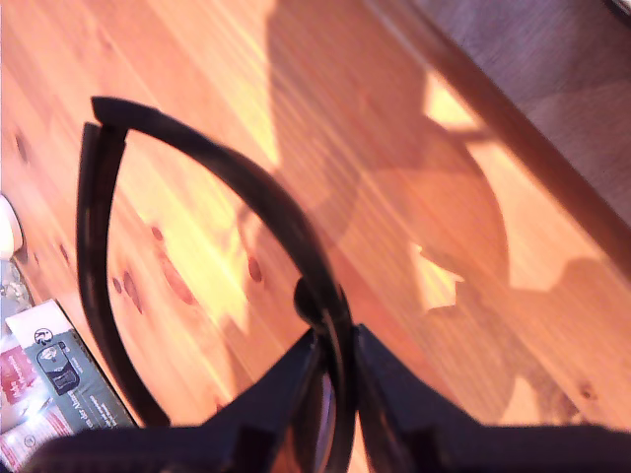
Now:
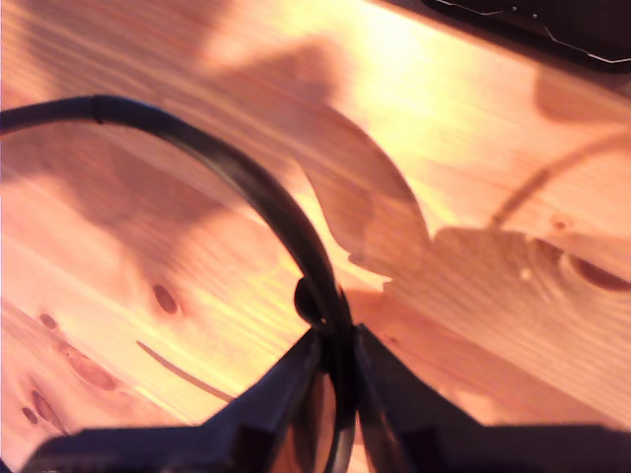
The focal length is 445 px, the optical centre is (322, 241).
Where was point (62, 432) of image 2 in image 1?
[139, 309]
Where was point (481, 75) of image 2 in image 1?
[581, 263]
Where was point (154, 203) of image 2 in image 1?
hidden
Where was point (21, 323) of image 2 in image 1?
[134, 223]
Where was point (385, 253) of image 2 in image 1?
[442, 336]
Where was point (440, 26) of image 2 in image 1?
[565, 210]
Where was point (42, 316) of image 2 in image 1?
[154, 228]
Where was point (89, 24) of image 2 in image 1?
[274, 47]
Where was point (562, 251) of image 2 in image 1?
[581, 412]
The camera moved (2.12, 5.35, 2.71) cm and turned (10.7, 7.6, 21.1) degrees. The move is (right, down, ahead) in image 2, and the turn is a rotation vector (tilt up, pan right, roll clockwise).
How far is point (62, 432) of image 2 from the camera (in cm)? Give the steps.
Match in image 1: (139, 309)
Lens distortion: small
With the camera's turn undone = (139, 309) rotated by (-10.7, -7.6, -21.1) degrees = (111, 486)
Parallax in y = 486 − 432 = 54 px
Pixels from centre = 486 − 241 = 245 px
Depth = (focal length × move down − pixels from centre × move ahead) / parallax = (445 × 5.35 − 245 × 2.71) / 54 = (2380.75 − 663.95) / 54 = 1716.8 / 54 = 31.8 cm
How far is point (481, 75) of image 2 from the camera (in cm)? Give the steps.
Match in image 1: (581, 263)
Lens distortion: small
With the camera's turn undone = (581, 263) rotated by (-10.7, -7.6, -21.1) degrees = (516, 262)
Parallax in y = 262 − 75 = 187 px
Pixels from centre = 262 − 241 = 21 px
Depth = (focal length × move down − pixels from centre × move ahead) / parallax = (445 × 5.35 − 21 × 2.71) / 187 = (2380.75 − 56.91) / 187 = 2323.84 / 187 = 12.4 cm
